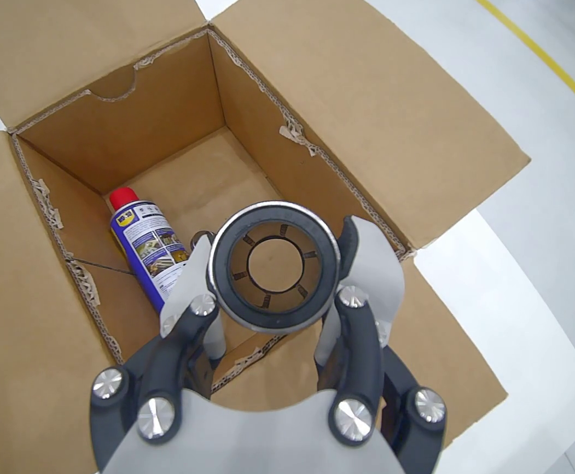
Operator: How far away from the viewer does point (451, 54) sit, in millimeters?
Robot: 1463 mm
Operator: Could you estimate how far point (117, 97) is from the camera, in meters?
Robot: 0.265 m
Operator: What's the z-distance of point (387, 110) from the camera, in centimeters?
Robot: 22.6 cm
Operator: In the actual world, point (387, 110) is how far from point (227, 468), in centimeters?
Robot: 25.5 cm
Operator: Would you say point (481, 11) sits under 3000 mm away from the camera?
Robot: Yep
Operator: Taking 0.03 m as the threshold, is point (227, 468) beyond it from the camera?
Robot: Yep
